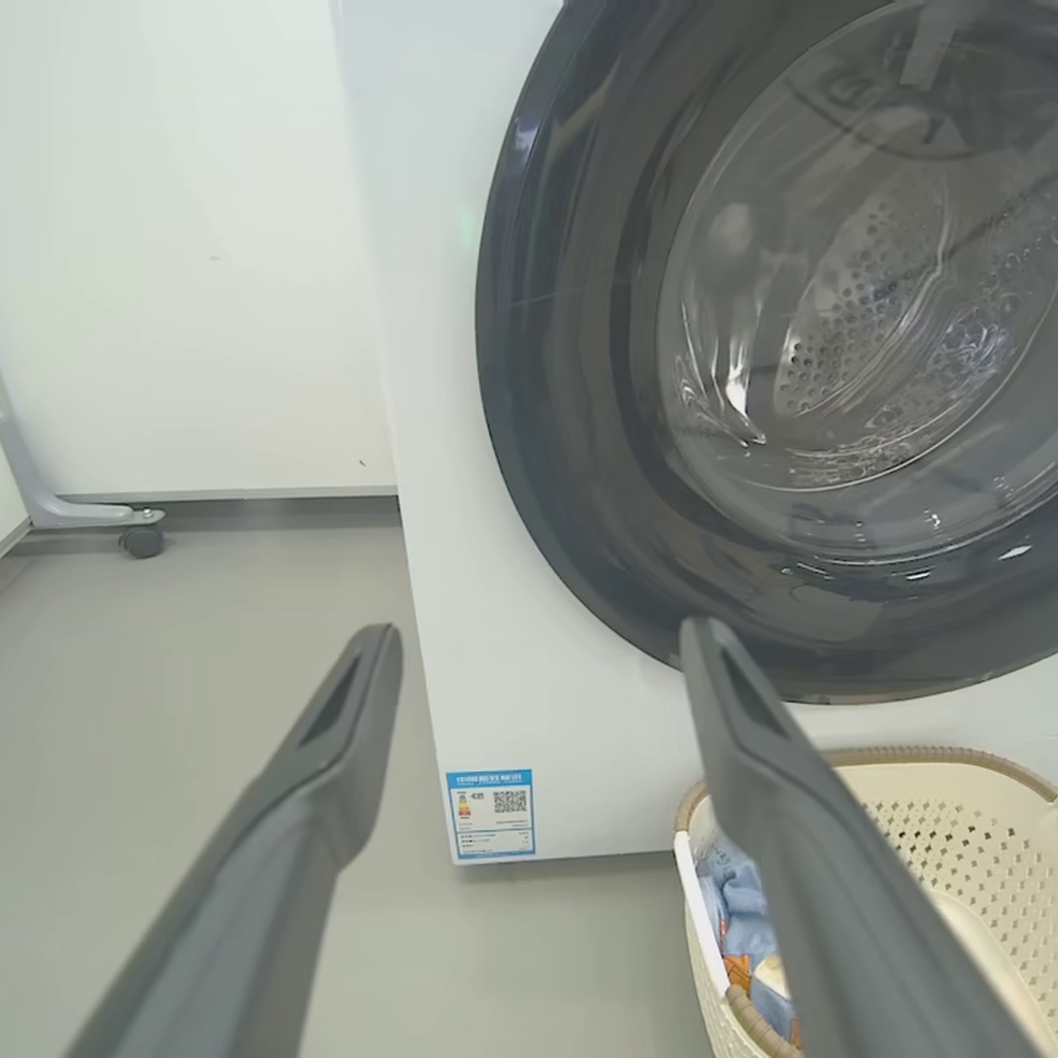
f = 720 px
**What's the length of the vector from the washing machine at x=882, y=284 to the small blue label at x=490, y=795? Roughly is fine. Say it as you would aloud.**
Forty-five centimetres

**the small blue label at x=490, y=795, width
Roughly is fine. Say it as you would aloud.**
Seven centimetres

